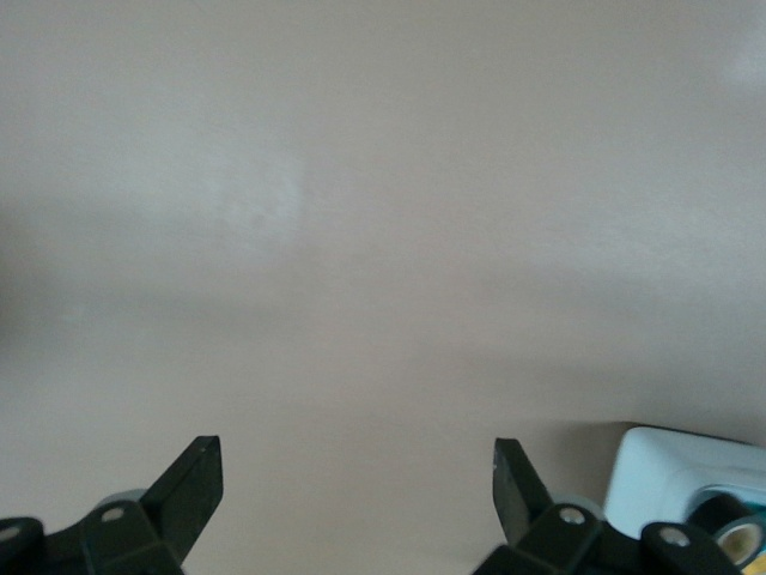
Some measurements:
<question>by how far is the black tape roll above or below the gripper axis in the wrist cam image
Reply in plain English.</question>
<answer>Estimate: 0.09 metres down.</answer>
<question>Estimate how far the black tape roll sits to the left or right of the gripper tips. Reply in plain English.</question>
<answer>Just about 0.23 metres right.</answer>
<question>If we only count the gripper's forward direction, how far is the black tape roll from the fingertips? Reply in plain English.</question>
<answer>Approximately 0.12 metres.</answer>
